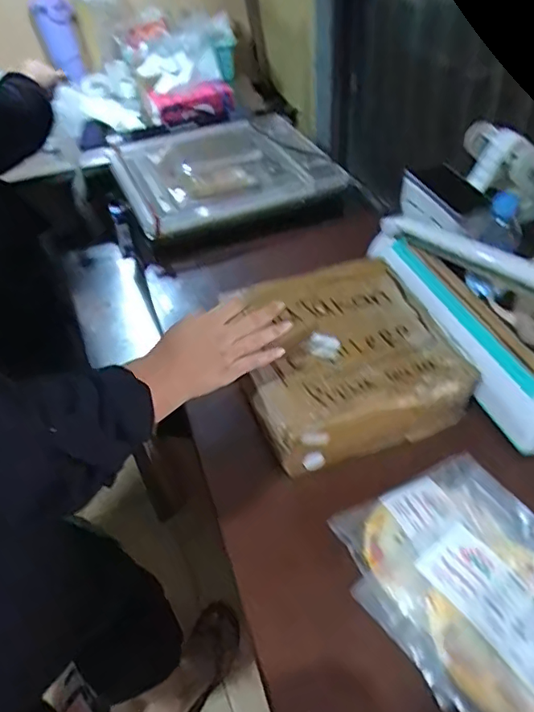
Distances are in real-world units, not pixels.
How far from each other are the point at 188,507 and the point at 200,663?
14.94 inches

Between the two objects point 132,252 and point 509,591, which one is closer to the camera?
point 509,591

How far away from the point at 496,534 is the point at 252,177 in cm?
88.1

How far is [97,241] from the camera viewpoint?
1.49 metres

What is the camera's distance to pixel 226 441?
68.0 centimetres

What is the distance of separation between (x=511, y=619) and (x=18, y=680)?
489 millimetres

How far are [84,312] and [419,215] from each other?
0.75 m

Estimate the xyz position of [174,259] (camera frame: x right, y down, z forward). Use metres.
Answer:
(-0.170, -0.177, 1.026)

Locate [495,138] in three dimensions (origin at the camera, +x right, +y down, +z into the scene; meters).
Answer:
(0.397, -0.377, 0.972)

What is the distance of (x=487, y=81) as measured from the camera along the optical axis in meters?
1.31

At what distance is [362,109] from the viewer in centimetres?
162.3

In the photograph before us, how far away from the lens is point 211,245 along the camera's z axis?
3.437ft

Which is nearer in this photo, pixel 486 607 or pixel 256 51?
pixel 486 607

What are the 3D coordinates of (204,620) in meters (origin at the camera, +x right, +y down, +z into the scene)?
(-0.141, 0.601, 1.272)

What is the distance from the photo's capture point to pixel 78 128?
1.40m

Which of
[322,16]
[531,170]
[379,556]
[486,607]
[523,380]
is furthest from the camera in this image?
[322,16]

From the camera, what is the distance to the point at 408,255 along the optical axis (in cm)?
84.0

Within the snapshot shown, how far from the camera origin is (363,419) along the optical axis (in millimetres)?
642

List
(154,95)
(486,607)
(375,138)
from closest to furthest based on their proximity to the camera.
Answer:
(486,607) → (154,95) → (375,138)

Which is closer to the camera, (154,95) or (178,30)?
(154,95)

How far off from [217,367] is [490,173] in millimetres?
667

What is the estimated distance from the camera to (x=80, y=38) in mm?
1642

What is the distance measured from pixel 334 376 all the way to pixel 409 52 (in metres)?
1.23
